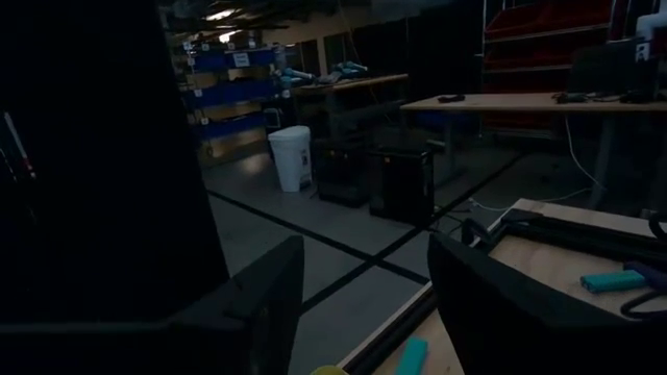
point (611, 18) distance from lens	2.95 metres
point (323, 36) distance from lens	5.48 metres
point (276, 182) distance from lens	3.92 metres
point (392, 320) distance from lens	0.46 metres
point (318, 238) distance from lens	2.54 metres
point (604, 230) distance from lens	0.59 metres
